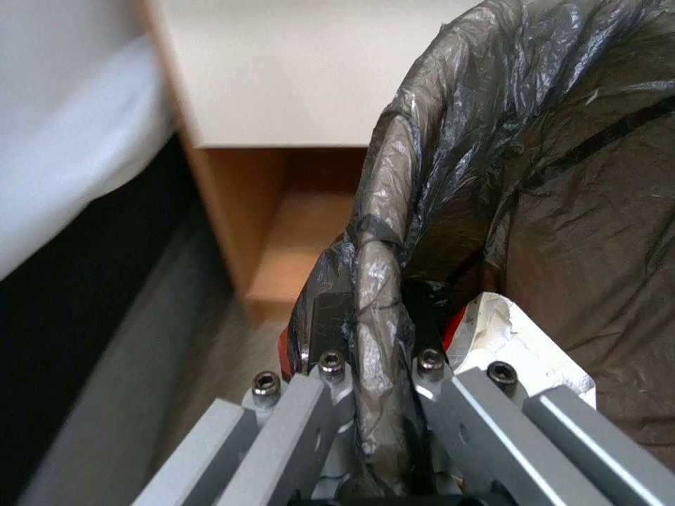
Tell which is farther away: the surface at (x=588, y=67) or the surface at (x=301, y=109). The surface at (x=301, y=109).
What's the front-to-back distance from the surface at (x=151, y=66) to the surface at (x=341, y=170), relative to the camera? 35.9 cm.
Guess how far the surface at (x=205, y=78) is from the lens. 33.2 cm.
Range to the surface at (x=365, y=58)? 30.2 cm.
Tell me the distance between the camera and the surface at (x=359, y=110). 33.7 cm.
